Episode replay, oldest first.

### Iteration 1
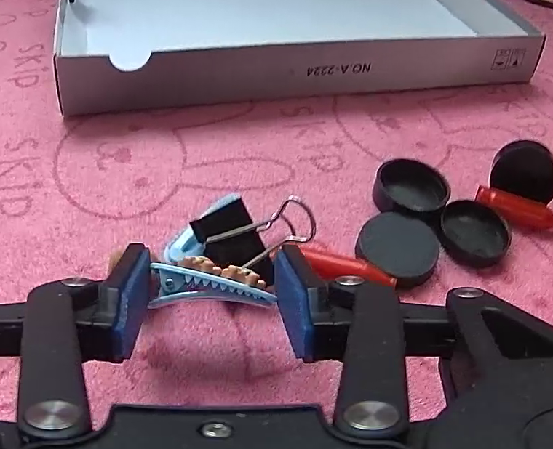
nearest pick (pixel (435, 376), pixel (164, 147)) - pixel (435, 376)
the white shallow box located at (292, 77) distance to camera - 28 cm

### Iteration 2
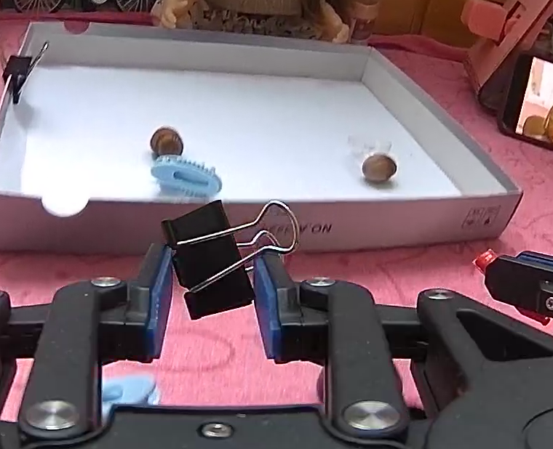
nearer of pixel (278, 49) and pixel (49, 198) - pixel (49, 198)
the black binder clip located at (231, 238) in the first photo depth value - 19 cm
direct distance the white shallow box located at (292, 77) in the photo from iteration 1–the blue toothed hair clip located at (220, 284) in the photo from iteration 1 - 16 cm
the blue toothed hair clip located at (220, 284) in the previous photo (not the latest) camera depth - 16 cm
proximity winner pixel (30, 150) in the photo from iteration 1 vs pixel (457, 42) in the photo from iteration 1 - pixel (30, 150) in the photo from iteration 1
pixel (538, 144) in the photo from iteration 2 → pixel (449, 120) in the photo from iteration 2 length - 15 cm
